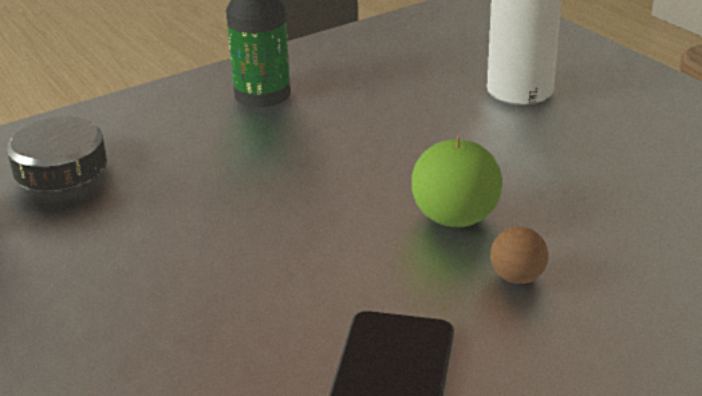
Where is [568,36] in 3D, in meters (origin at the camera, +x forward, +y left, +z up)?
(1.131, -0.244, 0.181)

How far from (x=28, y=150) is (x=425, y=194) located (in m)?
0.356

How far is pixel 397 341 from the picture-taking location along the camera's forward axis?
2.309 ft

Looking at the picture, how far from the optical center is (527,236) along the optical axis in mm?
746

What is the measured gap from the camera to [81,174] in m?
0.887

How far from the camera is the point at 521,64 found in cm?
97.0

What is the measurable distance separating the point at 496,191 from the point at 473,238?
0.043 metres

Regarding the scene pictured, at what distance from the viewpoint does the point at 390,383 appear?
0.670m

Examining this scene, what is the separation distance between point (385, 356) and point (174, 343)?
152mm

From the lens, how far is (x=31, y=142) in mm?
896

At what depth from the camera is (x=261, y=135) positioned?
0.964 meters

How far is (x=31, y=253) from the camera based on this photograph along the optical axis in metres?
0.815

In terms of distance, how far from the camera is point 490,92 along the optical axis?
1.011 metres

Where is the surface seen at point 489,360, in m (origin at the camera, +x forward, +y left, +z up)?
(0.698, -0.095, -0.112)

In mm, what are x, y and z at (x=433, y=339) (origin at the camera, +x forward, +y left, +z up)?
(705, -57, -98)
